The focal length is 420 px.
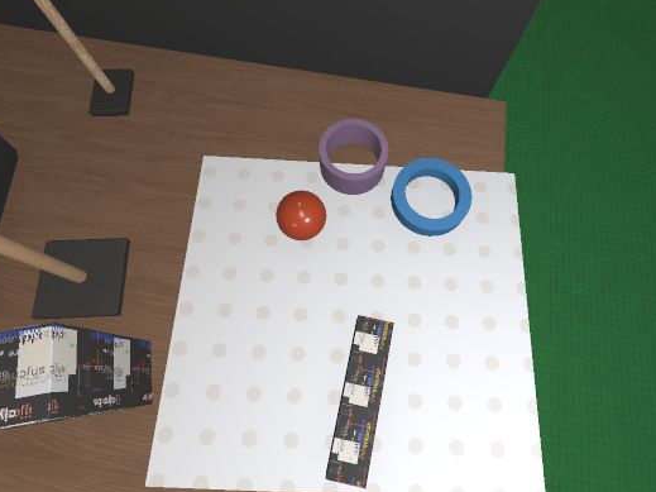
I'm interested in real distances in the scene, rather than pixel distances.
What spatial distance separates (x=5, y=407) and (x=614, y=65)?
2.233 m

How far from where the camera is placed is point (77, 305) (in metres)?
0.542

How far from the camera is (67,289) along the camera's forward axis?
21.61 inches

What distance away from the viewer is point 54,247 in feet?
1.855

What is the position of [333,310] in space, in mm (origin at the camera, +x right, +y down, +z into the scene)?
(8, 84, 551)

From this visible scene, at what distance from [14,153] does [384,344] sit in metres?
0.578

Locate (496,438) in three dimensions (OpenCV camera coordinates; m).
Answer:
(0.203, 0.232, 0.503)

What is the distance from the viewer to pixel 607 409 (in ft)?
4.361

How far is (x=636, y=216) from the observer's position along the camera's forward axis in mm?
1524

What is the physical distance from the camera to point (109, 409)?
0.422 m

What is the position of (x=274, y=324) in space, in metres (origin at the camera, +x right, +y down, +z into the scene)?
(-0.067, 0.101, 0.547)

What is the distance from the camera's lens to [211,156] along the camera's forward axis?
62.0 centimetres

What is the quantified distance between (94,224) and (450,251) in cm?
49.2

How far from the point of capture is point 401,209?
1.858 feet

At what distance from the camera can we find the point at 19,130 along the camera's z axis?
635mm
